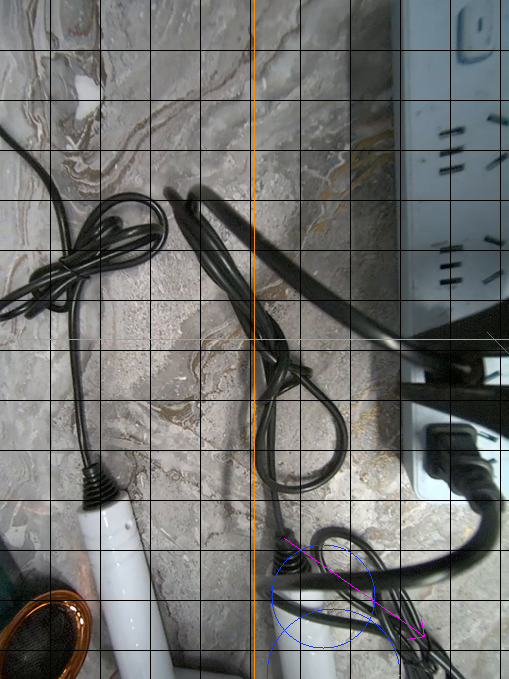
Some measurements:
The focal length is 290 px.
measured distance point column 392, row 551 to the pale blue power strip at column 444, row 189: 8.0 inches
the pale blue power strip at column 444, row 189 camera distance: 4.8 inches
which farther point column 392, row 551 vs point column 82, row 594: point column 82, row 594
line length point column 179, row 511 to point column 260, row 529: 2.3 inches
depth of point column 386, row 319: 6.2 inches
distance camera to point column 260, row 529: 7.6 inches
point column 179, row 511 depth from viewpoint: 8.1 inches
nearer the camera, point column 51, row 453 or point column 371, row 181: point column 371, row 181
